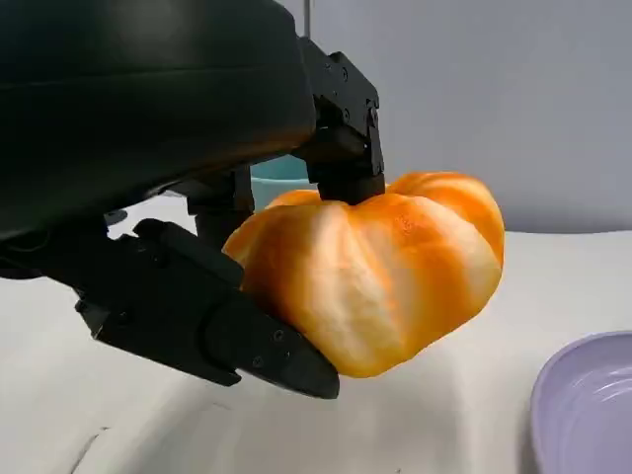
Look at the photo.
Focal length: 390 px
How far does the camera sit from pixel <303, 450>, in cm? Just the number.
18.2
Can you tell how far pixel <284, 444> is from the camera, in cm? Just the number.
18.5
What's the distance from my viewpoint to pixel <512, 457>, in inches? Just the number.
7.0
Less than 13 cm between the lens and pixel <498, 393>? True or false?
False
